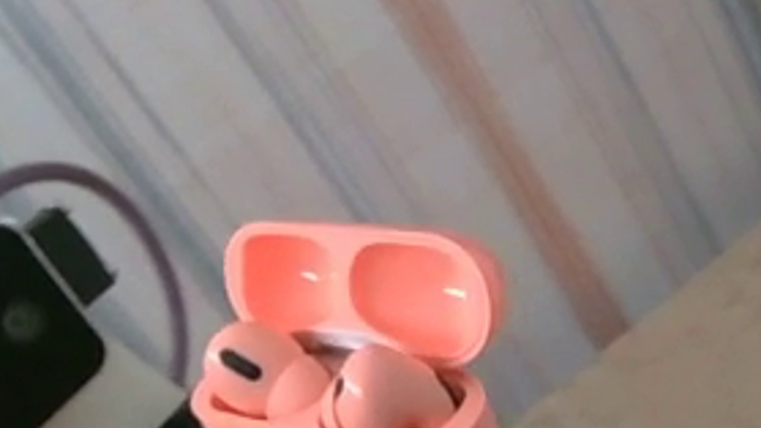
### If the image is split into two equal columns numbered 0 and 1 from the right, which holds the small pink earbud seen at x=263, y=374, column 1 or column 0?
column 1

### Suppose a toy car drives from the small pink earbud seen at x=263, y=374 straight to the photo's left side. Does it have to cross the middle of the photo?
no

